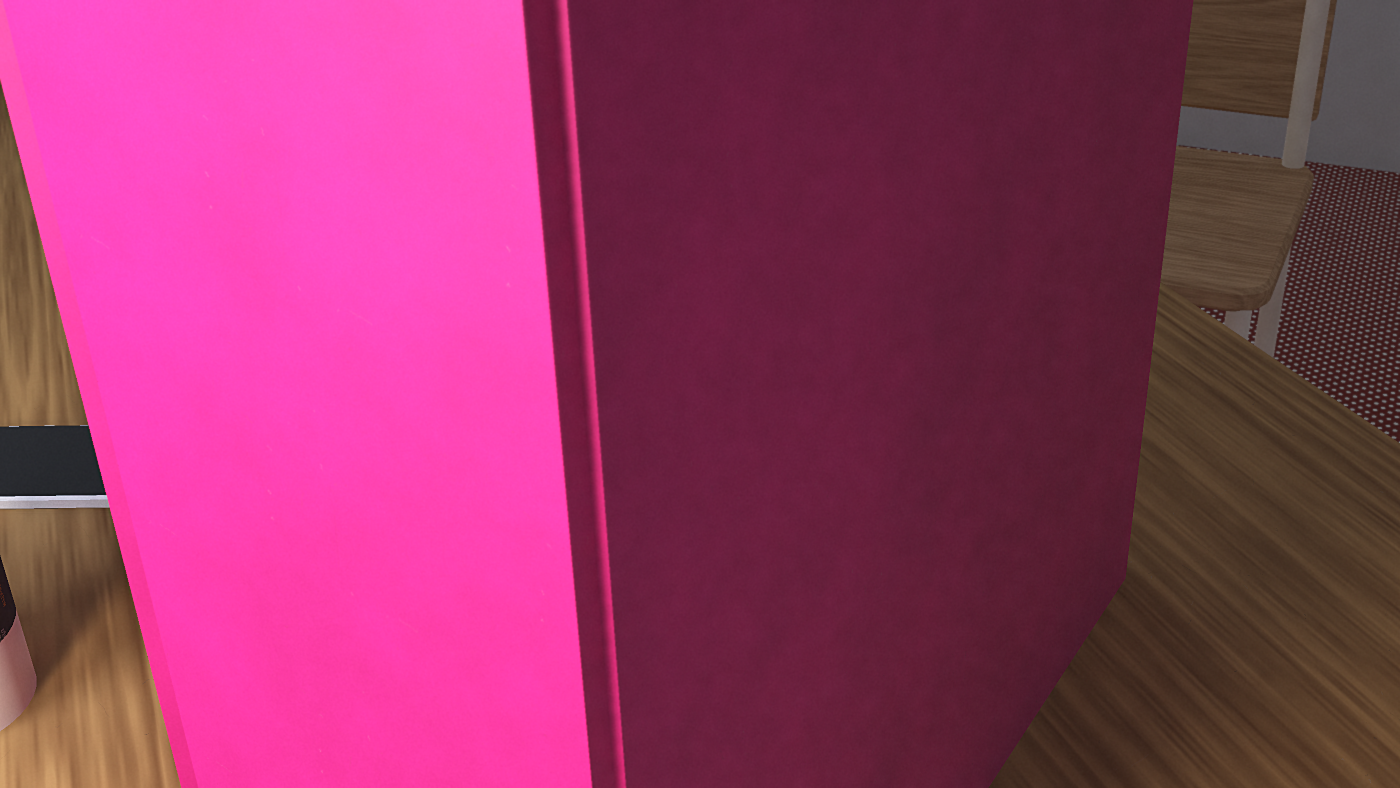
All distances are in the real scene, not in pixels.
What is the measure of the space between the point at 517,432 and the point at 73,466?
0.634 meters

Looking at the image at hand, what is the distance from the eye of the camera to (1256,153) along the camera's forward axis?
3.382 metres

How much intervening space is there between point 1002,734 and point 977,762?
2.7 cm

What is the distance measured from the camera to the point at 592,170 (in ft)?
1.052

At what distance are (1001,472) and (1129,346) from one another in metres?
0.141

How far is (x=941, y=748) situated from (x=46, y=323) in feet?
2.357

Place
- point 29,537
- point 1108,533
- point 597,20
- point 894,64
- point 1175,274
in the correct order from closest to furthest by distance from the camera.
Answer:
point 597,20, point 894,64, point 1108,533, point 29,537, point 1175,274

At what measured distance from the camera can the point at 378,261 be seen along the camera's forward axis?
13.65 inches

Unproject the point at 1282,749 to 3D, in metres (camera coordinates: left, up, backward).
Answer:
(-0.244, -0.149, -0.689)

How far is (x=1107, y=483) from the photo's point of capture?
722 millimetres

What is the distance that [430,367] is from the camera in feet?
1.157

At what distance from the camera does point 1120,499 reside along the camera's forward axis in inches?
29.48

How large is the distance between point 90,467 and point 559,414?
2.102ft

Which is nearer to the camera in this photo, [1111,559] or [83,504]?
[1111,559]

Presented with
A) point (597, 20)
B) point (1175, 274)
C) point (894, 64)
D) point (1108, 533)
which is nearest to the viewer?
point (597, 20)

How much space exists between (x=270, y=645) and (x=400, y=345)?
12.4cm

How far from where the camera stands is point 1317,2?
2.030 meters

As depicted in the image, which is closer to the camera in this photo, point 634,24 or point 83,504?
point 634,24

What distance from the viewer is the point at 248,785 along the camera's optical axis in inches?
18.83

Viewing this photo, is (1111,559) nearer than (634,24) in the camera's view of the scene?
No

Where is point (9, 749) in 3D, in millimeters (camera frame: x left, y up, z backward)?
(301, -155, -715)

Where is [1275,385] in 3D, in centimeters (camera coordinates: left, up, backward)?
(-33.3, 0.5, -95.1)

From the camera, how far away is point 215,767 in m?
0.484
